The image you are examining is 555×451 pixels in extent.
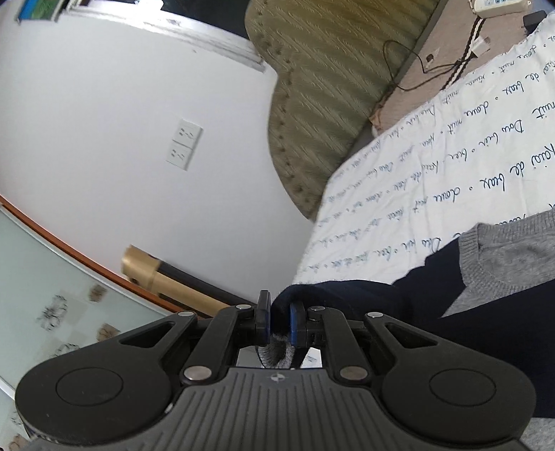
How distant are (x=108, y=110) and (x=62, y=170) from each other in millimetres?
395

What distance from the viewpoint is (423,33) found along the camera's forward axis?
2.085 ft

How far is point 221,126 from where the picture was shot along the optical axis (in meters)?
0.883

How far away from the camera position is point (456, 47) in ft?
1.507

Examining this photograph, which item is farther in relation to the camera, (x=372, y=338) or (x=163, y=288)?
(x=163, y=288)

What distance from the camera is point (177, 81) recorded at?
811 mm

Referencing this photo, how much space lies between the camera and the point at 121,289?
3.666ft

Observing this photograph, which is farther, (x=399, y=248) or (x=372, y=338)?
(x=399, y=248)

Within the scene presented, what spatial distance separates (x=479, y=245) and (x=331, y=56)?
0.748 metres

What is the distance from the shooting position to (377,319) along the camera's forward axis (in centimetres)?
8.5

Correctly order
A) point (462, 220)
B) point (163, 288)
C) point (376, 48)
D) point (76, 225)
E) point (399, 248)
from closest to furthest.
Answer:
point (462, 220)
point (399, 248)
point (376, 48)
point (163, 288)
point (76, 225)

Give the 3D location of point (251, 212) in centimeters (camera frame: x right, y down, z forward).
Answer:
(-10.0, -4.9, 101.5)

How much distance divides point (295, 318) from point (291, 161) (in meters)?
0.837

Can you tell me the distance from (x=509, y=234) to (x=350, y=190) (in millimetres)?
422

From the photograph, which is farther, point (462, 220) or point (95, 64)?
point (95, 64)

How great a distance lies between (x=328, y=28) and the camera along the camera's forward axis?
0.671 metres

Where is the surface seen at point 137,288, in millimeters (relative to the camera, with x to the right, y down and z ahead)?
(-705, 307, 1175)

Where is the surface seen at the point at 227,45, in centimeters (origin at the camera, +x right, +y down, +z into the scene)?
(-17.6, -63.1, 76.3)

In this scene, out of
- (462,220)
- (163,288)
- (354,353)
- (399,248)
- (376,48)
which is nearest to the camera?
(354,353)

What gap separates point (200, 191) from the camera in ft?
3.231

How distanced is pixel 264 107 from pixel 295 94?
0.396 feet

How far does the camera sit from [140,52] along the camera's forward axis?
74.7 cm

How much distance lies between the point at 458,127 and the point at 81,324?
1.361m
